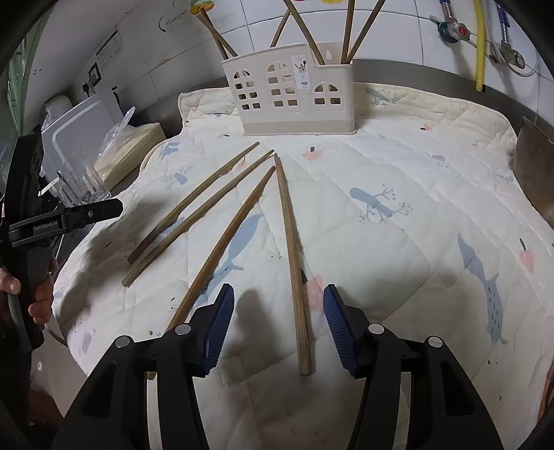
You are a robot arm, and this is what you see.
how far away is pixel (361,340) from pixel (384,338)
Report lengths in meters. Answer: About 0.009 meters, straight-line.
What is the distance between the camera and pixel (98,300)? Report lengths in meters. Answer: The camera is 0.158 meters from pixel (98,300).
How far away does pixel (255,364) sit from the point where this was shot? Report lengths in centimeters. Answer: That's 10.6 centimeters.
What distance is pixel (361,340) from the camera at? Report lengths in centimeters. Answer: Around 7.1 centimeters.
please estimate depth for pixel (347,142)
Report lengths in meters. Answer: Approximately 0.258 meters.
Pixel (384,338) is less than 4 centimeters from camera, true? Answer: no
